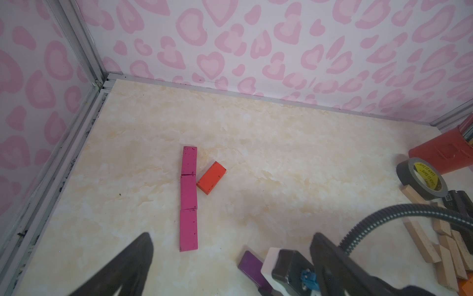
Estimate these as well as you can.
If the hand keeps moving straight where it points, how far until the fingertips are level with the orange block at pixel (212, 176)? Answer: 21.1 cm
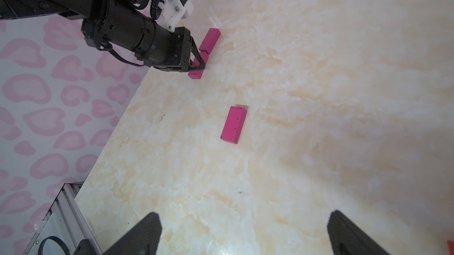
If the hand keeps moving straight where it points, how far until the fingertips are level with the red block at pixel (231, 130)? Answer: 20.2 cm
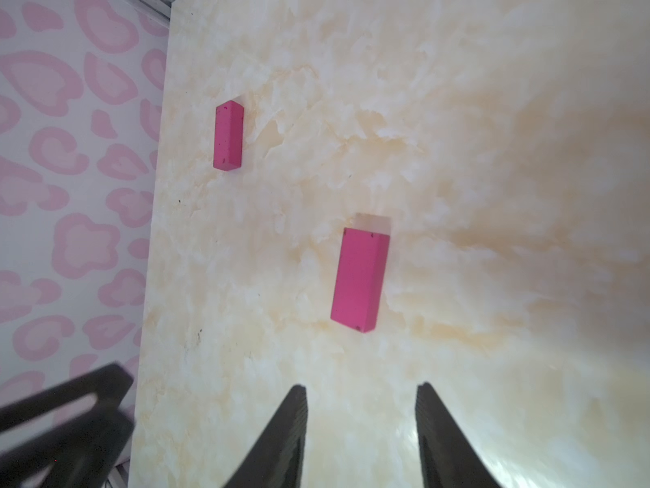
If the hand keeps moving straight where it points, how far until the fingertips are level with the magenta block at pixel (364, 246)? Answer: 9.5 cm
